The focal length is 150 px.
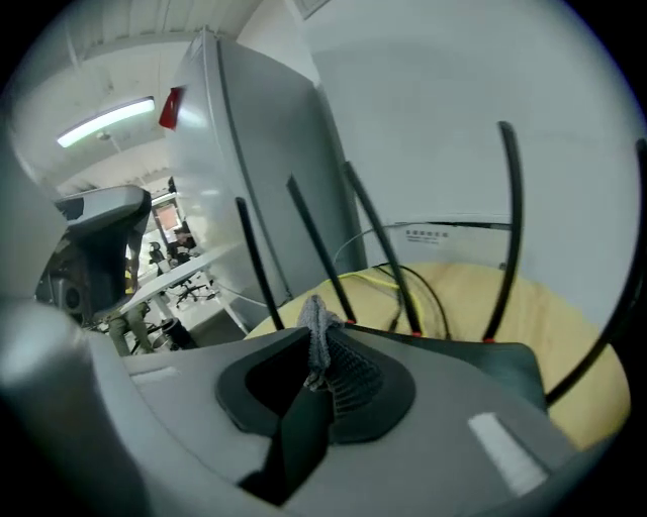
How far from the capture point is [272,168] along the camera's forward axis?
31.5cm

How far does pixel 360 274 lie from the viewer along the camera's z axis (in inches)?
11.69

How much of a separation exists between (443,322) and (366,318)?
10.6cm

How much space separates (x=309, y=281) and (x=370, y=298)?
222mm

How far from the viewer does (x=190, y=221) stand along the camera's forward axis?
460 millimetres

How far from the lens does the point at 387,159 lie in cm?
29.4

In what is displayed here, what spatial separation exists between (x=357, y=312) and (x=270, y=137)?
422 millimetres

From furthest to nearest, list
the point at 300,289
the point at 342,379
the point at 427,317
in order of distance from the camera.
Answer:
the point at 300,289, the point at 427,317, the point at 342,379

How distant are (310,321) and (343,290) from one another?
70 millimetres

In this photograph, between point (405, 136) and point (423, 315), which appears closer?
point (423, 315)

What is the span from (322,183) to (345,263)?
1.062ft

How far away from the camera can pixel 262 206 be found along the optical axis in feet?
0.973

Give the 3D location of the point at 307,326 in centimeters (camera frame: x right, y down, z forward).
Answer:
(-1.1, 5.2, 10.3)

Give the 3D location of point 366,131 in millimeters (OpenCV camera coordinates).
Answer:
(103, -289, 292)

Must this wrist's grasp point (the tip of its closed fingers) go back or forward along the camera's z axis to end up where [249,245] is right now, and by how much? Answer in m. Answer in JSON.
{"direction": "forward", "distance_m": 0.022}

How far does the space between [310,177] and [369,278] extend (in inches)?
13.78

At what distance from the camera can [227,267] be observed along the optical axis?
0.400m

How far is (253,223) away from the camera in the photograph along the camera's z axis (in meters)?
0.280

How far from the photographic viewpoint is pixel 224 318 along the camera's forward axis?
2.008 ft

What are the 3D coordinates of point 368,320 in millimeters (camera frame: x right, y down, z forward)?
(66, 95, 204)

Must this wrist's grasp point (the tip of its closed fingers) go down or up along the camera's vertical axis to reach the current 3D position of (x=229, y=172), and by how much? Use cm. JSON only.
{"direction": "up", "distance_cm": 20.4}

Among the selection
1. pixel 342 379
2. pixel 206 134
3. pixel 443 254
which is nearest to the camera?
pixel 342 379

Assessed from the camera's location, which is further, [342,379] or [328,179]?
[328,179]

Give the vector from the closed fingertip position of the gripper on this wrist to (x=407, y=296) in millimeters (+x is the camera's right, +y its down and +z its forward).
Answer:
(85, -15, 19)

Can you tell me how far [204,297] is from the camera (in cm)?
191.7

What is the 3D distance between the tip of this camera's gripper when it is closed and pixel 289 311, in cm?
18.0

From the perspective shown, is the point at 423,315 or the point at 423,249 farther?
the point at 423,249
